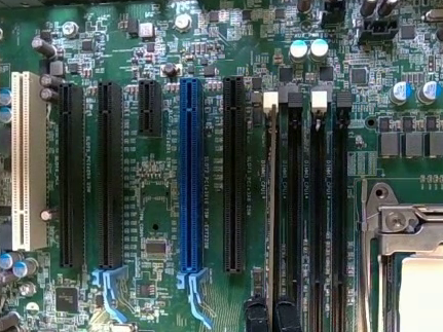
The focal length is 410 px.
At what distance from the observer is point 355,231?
0.183 meters

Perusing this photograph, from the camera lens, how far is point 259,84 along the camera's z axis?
7.73 inches

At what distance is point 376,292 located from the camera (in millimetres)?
177

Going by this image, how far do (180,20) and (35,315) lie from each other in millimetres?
167

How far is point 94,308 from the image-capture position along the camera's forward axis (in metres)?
0.202

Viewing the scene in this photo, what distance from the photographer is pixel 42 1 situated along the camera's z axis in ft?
0.700

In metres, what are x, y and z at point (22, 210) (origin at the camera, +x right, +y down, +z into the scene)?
(-0.096, 0.021, 0.196)

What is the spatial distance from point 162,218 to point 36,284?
0.076 metres

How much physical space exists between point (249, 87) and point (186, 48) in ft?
0.120

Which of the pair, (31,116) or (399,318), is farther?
(31,116)

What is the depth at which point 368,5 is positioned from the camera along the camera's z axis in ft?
0.596

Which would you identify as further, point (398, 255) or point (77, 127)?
point (77, 127)

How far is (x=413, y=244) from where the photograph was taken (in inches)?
6.83

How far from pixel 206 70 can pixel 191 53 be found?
1.1 centimetres

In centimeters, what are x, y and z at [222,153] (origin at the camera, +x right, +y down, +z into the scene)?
(0.1, -0.6, 19.2)

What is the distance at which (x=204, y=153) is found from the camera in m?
0.198

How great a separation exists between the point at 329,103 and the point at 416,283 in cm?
8.9

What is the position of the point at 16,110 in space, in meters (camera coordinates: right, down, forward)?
(-0.098, -0.026, 0.199)

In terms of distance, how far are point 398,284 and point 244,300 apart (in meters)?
0.071

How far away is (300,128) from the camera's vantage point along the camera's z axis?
0.187 meters

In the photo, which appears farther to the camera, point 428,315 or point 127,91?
point 127,91
